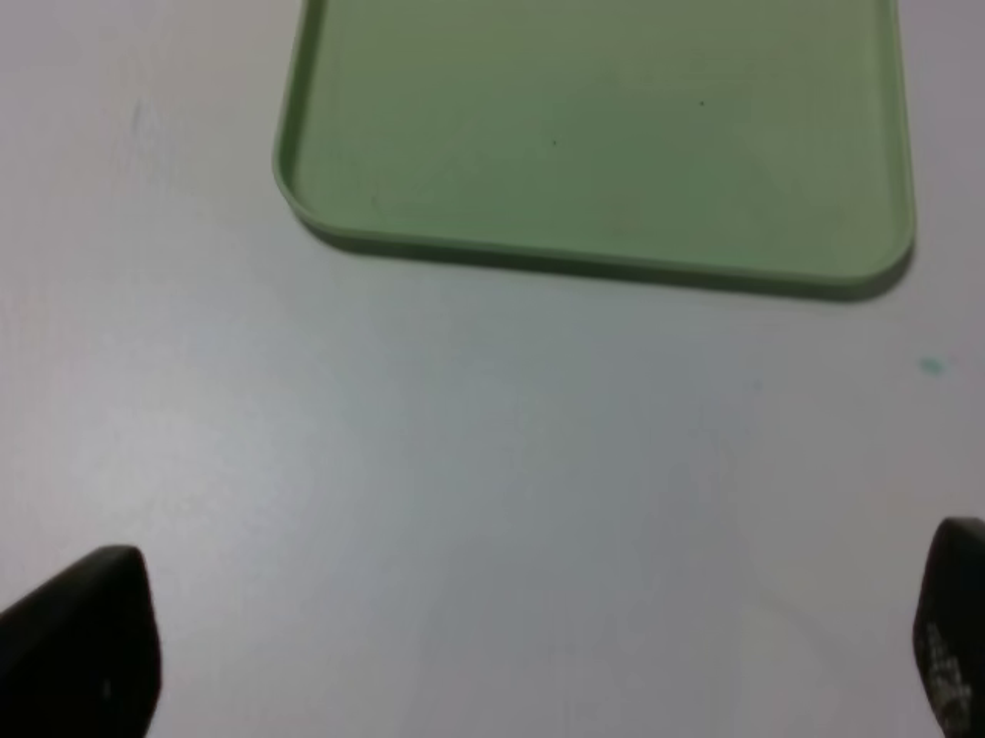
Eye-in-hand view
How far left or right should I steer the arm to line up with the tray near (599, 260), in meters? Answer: It comes to 0.037 meters to the right.
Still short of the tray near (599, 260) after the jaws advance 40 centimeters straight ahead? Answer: No.
